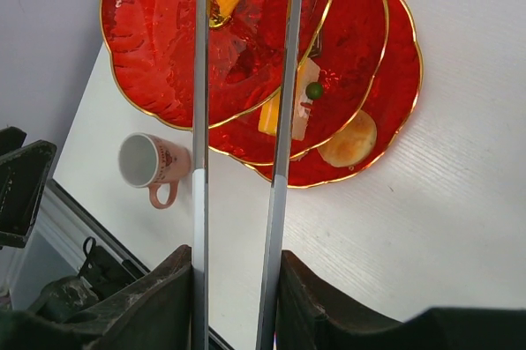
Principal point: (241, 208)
### Could you estimate the x, y, z coordinates of the pink cup relative to the camera? I'd like them in millimeters, and the axes are x forward, y right, z down.
(466, -135, -73)

### From the gripper's fingertips, what is the position of the brown slice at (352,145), in millimeters? Axes: x forward, y right, z down.
(204, 116, -84)

